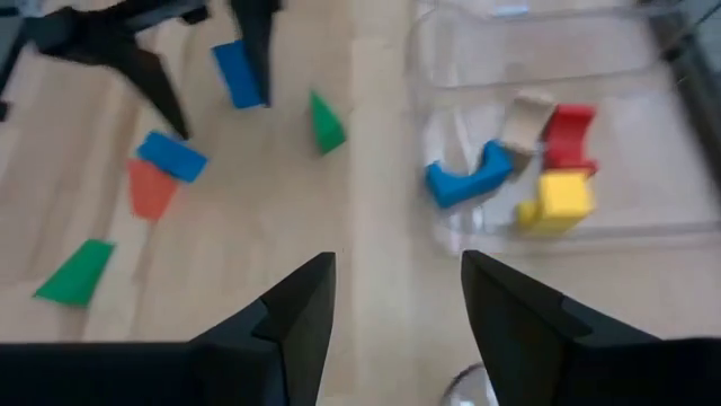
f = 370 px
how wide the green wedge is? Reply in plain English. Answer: The real width of the green wedge is roughly 25 mm.
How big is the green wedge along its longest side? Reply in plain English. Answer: In real life, the green wedge is about 51 mm long.
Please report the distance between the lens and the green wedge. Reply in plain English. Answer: From the look of it, the green wedge is 329 mm from the camera.
